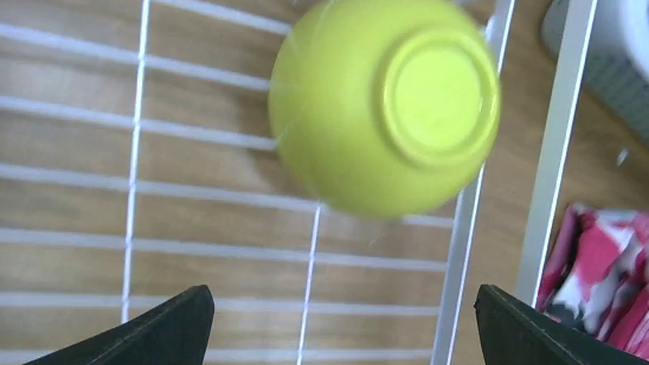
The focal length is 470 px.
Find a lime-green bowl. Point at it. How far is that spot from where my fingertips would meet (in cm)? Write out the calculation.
Where the fingertips would meet: pixel (341, 297), depth ≈ 14.9 cm
Lime-green bowl: pixel (385, 94), depth ≈ 17.1 cm
Forward = object depth − fingertip depth = 17.1 − 14.9 = 2.2 cm
Right of the fingertips ≈ 1.5 cm
Down from the fingertips ≈ -7.2 cm
Total distance = √(forward² + right² + down²) = √(2.2² + 1.5² + (-7.2)²) = 7.7 cm
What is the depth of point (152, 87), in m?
0.23
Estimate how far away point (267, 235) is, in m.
0.27
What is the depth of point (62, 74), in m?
0.22
